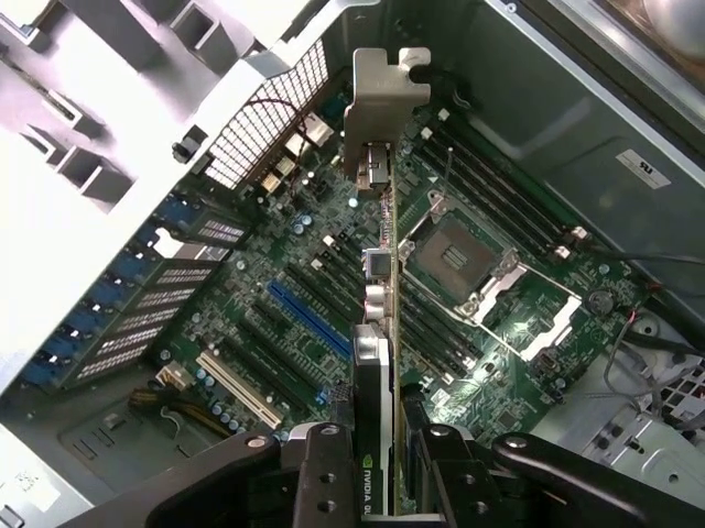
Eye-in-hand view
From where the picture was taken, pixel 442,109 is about 36 centimetres away.
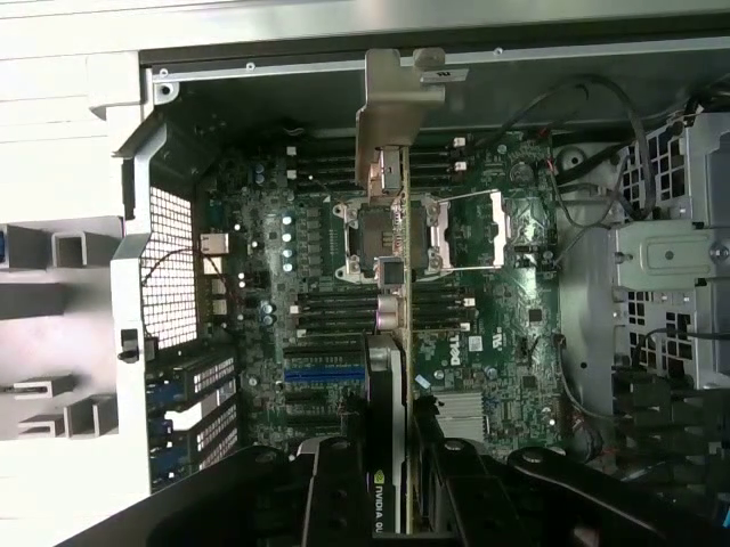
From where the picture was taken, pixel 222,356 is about 37 centimetres away.
